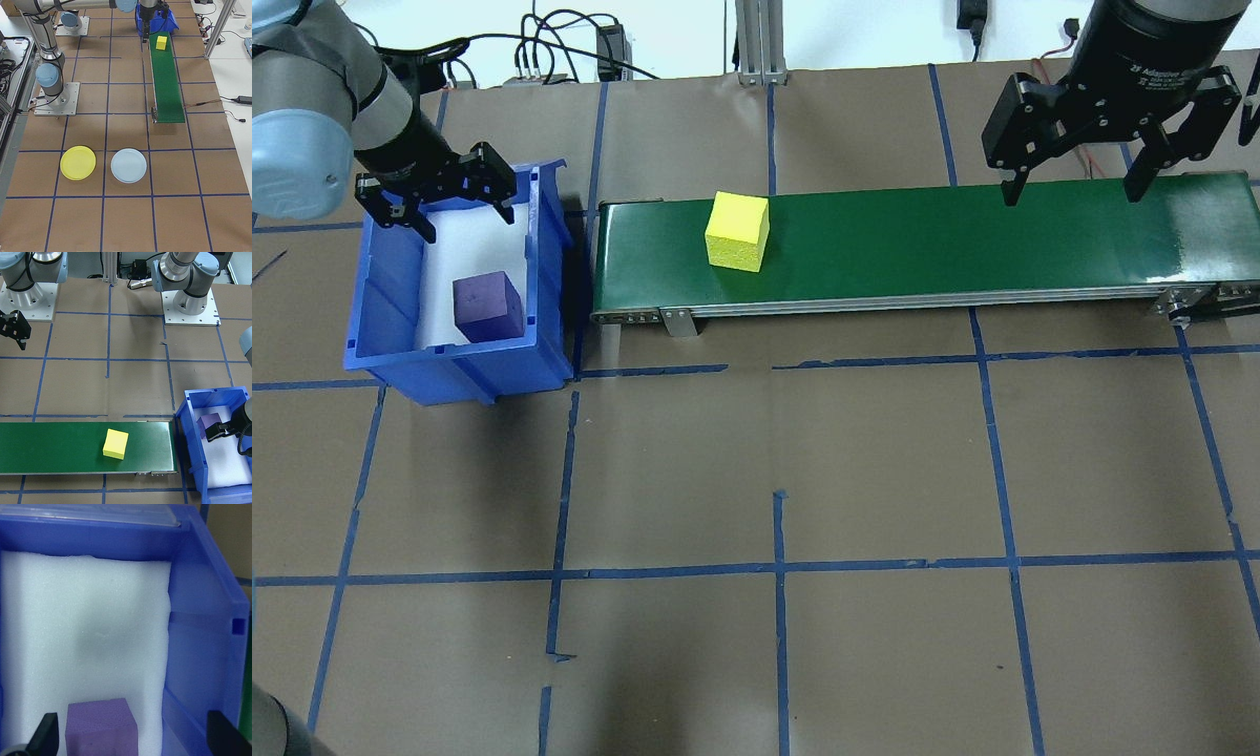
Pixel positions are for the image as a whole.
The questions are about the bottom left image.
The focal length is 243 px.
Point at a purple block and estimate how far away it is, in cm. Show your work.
Position in the image: (99, 725)
Opposite edges: (66, 727), (136, 727)
Span in the image = 136 - 66 = 70 px
Real span ≈ 6.0 cm
Distance from the camera = focal length * real span / span in the image = 243 * 6.0 / 70 = 20.8 cm
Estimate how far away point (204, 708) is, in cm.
18.2
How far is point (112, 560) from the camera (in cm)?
24.7
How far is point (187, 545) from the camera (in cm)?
21.4
